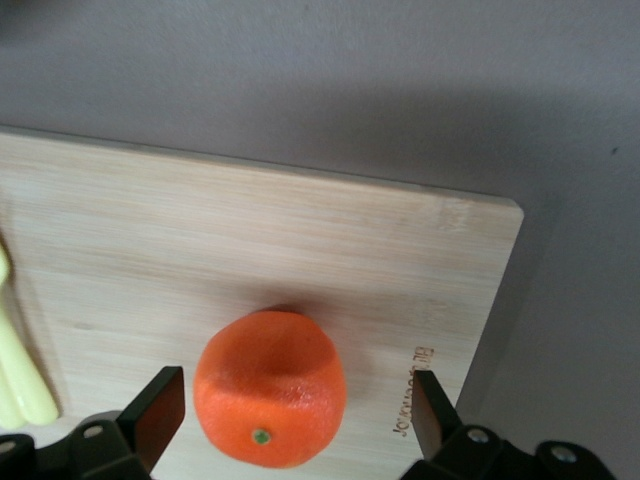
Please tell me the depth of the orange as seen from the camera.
6.5 inches.
